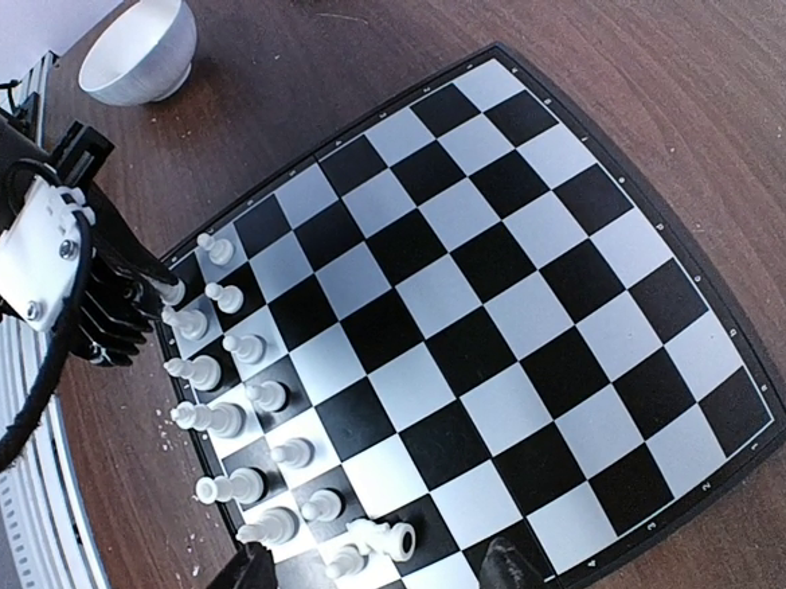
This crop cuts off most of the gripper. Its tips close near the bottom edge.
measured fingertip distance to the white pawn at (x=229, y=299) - 185 mm
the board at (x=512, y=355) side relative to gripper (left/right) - Right
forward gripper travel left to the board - 115 mm
